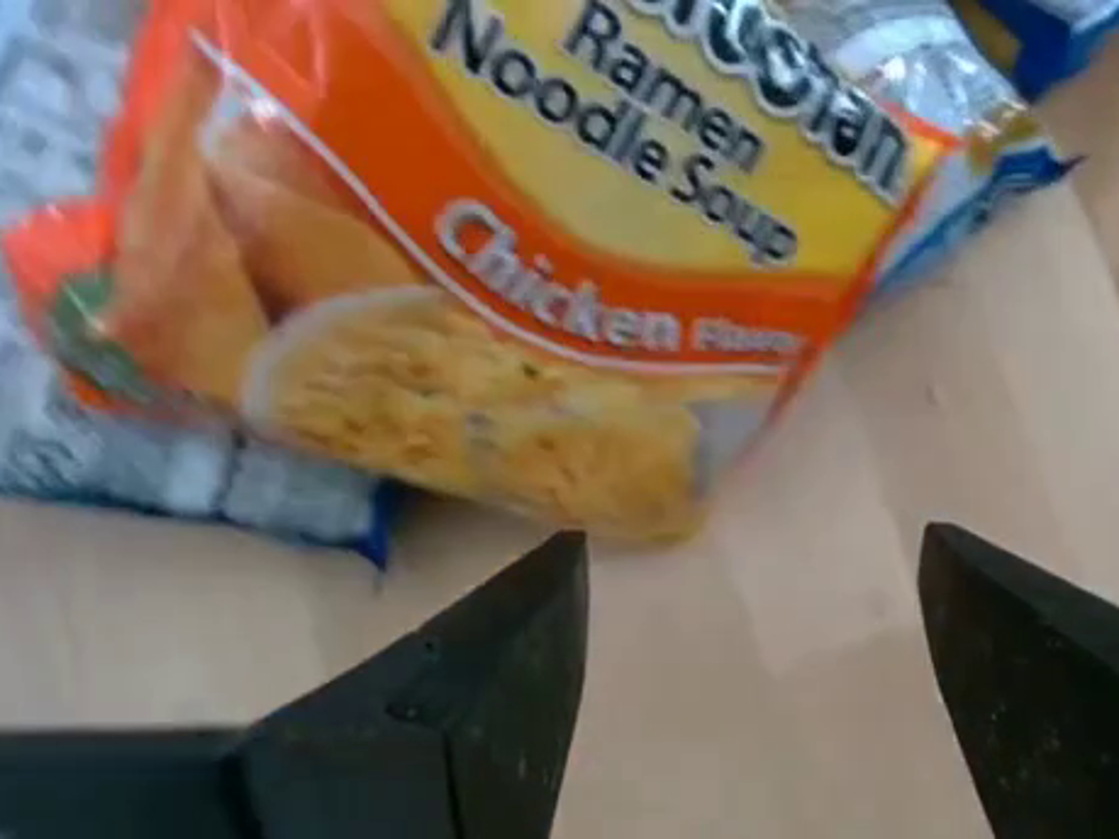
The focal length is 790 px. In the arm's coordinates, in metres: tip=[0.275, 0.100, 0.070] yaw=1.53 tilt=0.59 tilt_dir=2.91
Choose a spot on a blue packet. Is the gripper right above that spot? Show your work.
Blue packet: pixel (10, 74)
Going straight down, the gripper lands at: (677, 588)
Error right in the image: about -0.129 m
Error up in the image: about 0.088 m
Image right, in the arm's axes = (cos(yaw), sin(yaw)) = (cos(1.53), sin(1.53)) = (0.041, 0.999)
Image up, in the arm's axes = (-sin(yaw), cos(yaw)) = (-0.999, 0.041)
Move = error right * image right + error up * image up = -0.129 * (0.041, 0.999) + 0.088 * (-0.999, 0.041) = (-0.093, -0.125) m
Goal = tip + move = (0.275, 0.100) + (-0.093, -0.125) = (0.182, -0.025) m
Length of the move = sqrt((-0.093)^2 + (-0.125)^2) = 0.156 m
Lined up (within 0.02 m)? 0.156 >= 0.02, so no
